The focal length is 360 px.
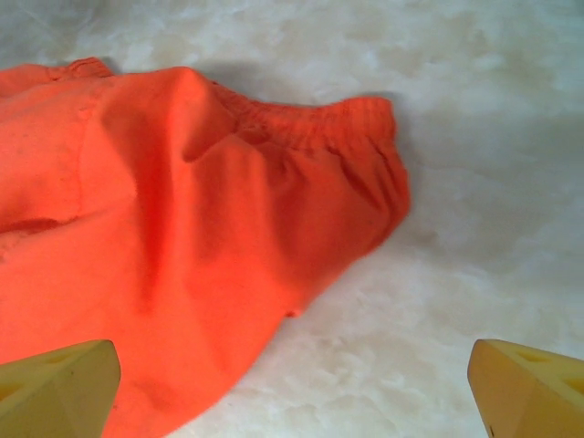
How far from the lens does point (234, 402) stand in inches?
8.94

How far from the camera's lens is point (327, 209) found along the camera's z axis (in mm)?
210

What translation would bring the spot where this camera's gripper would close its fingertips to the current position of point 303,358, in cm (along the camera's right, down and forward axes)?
(0.6, 4.9, 13.0)

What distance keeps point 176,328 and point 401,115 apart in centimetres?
20.4

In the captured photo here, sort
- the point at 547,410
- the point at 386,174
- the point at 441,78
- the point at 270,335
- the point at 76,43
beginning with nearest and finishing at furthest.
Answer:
1. the point at 547,410
2. the point at 270,335
3. the point at 386,174
4. the point at 441,78
5. the point at 76,43

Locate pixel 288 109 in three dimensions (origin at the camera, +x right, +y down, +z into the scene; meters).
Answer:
(-0.002, -0.082, 0.259)

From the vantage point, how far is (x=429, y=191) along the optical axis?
230 millimetres

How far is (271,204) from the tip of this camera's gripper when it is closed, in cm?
11.9

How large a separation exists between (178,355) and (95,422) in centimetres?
13.7

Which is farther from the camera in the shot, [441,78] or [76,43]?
[76,43]

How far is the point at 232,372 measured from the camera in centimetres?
20.5

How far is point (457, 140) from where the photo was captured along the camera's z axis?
0.767ft

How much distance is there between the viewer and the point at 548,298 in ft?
0.65

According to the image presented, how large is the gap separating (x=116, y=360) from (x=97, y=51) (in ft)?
1.16

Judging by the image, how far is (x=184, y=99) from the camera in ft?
0.73

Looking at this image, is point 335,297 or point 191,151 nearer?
point 191,151

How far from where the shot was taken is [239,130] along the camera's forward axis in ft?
0.77

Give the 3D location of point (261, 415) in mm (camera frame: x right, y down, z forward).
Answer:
(-19, 119, 221)

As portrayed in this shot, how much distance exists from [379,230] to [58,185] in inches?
7.84

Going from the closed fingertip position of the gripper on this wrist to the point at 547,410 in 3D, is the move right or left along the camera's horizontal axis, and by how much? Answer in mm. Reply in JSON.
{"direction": "right", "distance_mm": 48}

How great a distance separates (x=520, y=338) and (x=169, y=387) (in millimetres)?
206

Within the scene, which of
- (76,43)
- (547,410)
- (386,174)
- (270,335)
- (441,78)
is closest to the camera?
(547,410)

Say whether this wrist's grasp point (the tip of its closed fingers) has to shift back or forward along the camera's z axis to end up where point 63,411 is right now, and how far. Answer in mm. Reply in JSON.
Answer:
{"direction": "back", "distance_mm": 21}

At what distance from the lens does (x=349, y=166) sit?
0.23 metres

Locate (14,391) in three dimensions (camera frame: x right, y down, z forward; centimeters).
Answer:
(-5.3, 3.2, 6.8)

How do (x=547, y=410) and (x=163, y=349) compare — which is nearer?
(x=547, y=410)

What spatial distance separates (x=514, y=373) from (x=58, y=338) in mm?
243
